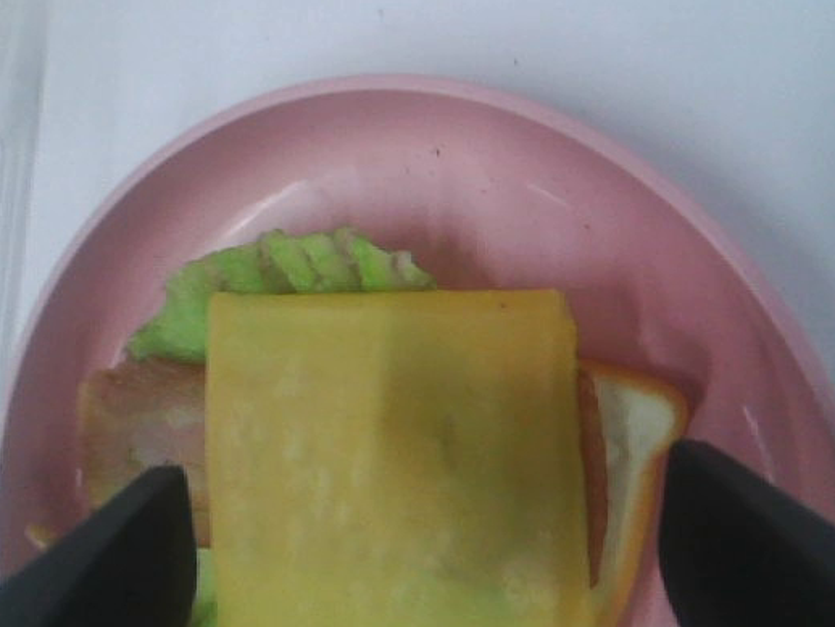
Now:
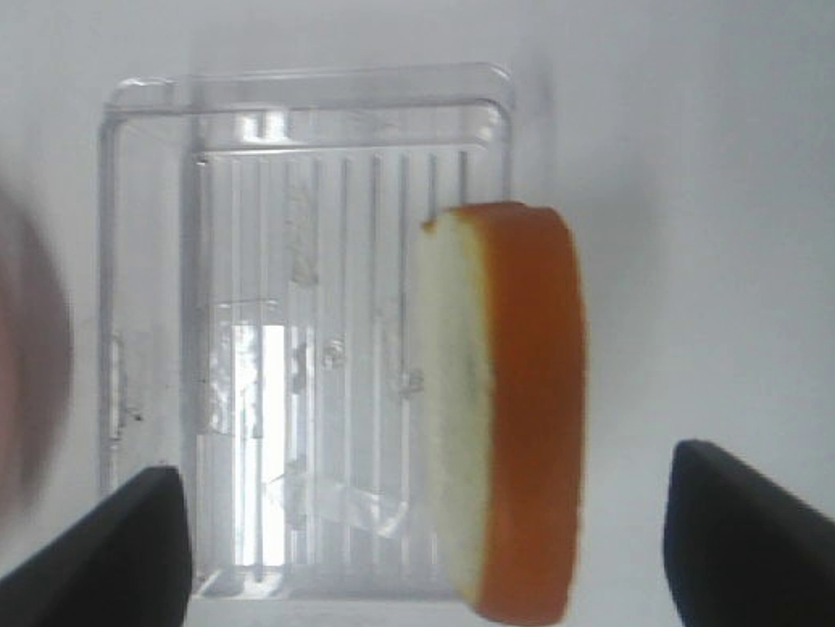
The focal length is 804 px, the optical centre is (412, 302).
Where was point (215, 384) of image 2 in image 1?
out of view
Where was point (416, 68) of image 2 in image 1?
out of view
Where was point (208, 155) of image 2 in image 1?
out of view
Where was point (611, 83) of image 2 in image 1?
out of view
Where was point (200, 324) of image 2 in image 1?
out of view
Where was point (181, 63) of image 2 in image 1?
out of view
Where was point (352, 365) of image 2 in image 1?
out of view
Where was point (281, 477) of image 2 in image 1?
out of view
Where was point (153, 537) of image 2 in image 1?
on the gripper
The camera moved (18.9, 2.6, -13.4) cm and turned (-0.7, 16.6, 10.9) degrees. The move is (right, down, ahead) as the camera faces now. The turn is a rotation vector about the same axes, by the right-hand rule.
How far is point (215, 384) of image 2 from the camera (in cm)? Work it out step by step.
Match in image 1: out of view, so can't triangulate
Depth by eye ≈ 30.7 cm
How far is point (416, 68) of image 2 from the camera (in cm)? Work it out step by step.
Match in image 1: out of view, so can't triangulate
Depth by eye ≈ 29.8 cm
